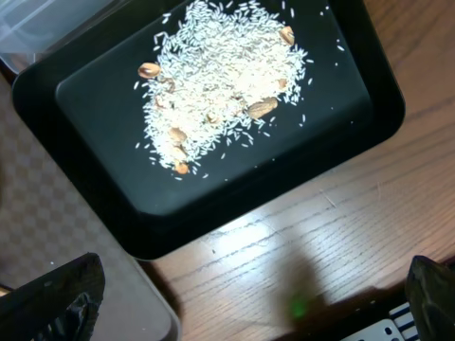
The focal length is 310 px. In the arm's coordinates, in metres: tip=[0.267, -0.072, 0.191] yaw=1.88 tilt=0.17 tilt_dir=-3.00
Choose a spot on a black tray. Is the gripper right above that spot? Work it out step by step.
Black tray: pixel (78, 102)
Where the gripper would land: (246, 151)
Offset right in the picture ≈ -0.152 m
Offset up in the picture ≈ 0.046 m
Picture right, in the arm's axes = (cos(yaw), sin(yaw)) = (cos(1.88), sin(1.88)) = (-0.304, 0.953)
Picture up, in the arm's axes = (-sin(yaw), cos(yaw)) = (-0.953, -0.304)
Move = offset right × picture right + offset up × picture up = -0.152 × (-0.304, 0.953) + 0.046 × (-0.953, -0.304) = (0.002, -0.159) m
Goal = tip + move = (0.267, -0.072) + (0.002, -0.159) = (0.269, -0.231) m
Length of the move = √(0.002² + (-0.159)²) = 0.159 m
Lined up (within 0.02 m)? 0.159 ≥ 0.02, so no
